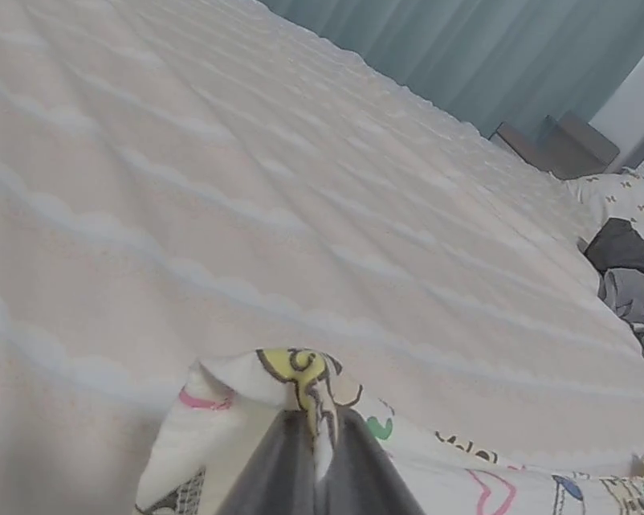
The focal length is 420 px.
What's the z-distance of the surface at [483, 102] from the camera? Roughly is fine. Approximately 1.44 m.
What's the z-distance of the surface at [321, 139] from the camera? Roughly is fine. Approximately 0.45 m.
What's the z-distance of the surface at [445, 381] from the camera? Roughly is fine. Approximately 0.28 m.
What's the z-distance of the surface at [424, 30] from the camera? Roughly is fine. Approximately 1.19 m.
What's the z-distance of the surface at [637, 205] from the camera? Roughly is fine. Approximately 1.15 m.
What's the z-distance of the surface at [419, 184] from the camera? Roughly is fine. Approximately 0.53 m.
